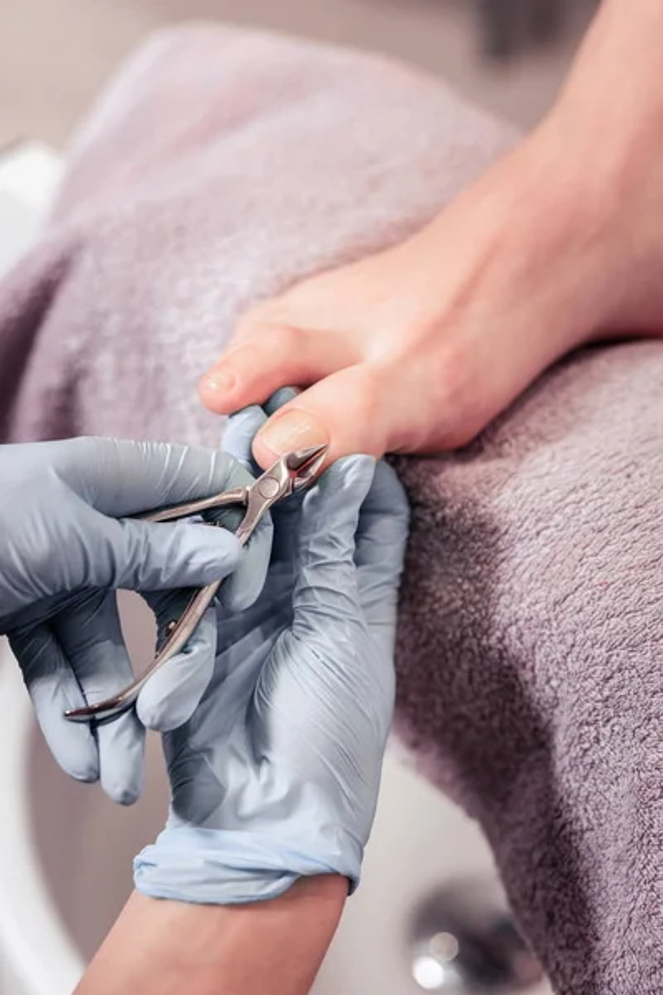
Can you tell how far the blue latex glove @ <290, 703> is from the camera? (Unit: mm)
525
